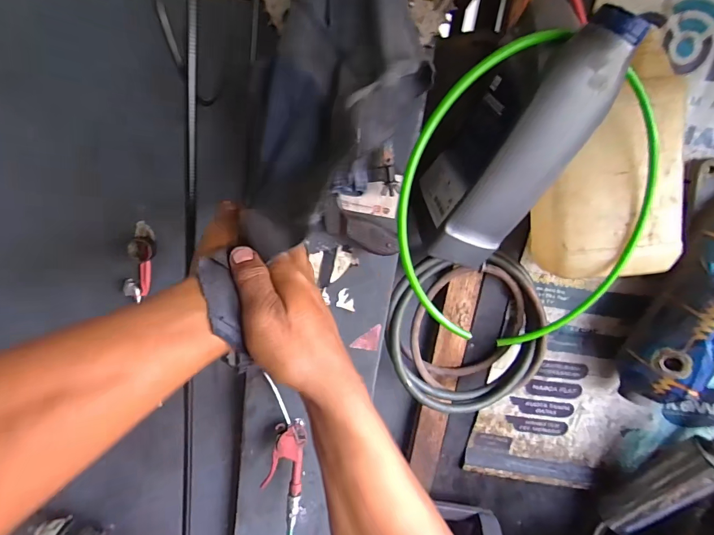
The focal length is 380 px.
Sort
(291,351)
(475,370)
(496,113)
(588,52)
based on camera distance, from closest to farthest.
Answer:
(291,351), (588,52), (496,113), (475,370)

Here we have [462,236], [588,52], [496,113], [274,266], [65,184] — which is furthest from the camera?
[65,184]

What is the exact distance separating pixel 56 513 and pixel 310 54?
3.200ft

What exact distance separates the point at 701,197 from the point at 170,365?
849 millimetres

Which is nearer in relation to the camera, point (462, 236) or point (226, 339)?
point (226, 339)

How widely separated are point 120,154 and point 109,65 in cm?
12.6

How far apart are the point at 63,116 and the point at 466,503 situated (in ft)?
3.386

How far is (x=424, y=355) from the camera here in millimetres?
758

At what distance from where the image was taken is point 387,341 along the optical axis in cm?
65.3

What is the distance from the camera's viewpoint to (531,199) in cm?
48.8

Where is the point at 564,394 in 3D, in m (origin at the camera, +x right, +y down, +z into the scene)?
(0.401, 0.246, 0.728)

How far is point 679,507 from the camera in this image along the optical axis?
662 millimetres

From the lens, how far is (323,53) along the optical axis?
38.6 cm

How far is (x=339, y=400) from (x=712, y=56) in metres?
0.850

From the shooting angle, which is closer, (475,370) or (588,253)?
(588,253)

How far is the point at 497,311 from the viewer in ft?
2.319

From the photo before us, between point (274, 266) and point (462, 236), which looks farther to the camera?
point (462, 236)

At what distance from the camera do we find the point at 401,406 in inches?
31.10

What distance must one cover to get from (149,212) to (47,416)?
52.2cm

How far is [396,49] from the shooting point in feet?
1.253

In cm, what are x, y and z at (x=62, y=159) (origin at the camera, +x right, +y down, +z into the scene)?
(-46.3, -16.9, 59.1)

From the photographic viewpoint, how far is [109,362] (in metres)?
0.194

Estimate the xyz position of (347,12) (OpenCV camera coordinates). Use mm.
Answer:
(-10, -263, 387)
